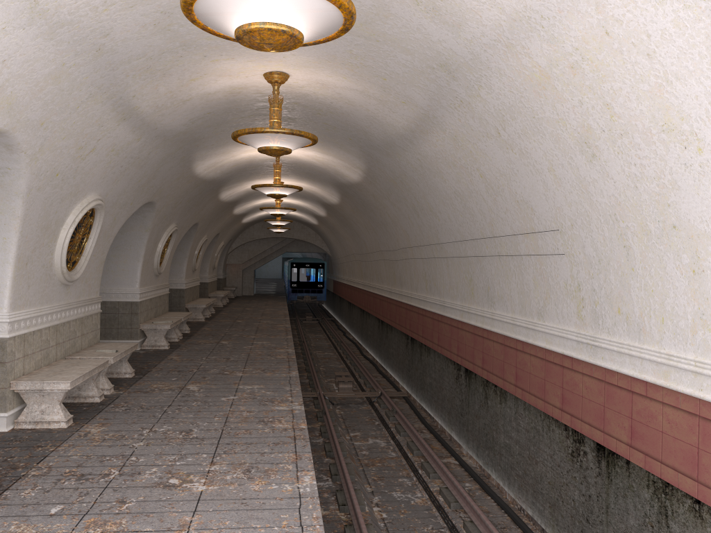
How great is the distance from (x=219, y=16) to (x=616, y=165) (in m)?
2.94

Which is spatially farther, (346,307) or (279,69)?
(346,307)

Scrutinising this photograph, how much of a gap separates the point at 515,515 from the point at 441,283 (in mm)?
4447

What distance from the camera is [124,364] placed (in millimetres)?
9477

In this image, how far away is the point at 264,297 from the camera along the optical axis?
31676 millimetres

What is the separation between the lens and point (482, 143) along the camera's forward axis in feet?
20.9

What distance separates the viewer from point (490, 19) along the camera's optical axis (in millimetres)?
4419

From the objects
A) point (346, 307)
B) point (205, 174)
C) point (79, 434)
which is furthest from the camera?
point (346, 307)

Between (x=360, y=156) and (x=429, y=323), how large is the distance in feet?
11.0

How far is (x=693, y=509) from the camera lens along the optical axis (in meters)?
4.28

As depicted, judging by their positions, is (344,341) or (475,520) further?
(344,341)

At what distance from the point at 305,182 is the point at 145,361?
7047 millimetres

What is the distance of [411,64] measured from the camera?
5875mm

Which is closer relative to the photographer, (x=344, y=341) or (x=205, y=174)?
(x=205, y=174)

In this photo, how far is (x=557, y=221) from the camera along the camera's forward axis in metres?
5.76

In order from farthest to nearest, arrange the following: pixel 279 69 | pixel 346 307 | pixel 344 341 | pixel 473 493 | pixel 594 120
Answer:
pixel 346 307 > pixel 344 341 > pixel 473 493 > pixel 279 69 > pixel 594 120

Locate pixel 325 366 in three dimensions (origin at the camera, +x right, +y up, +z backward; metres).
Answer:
(-0.86, -2.87, -17.61)

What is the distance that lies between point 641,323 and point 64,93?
5186 mm

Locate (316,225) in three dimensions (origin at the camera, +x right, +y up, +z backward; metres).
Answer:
(-1.76, 1.85, -27.55)

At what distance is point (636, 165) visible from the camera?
427 cm

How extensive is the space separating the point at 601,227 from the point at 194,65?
14.2 ft

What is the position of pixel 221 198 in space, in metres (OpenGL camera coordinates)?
(-3.60, 1.84, -16.59)

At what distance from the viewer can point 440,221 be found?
955 cm
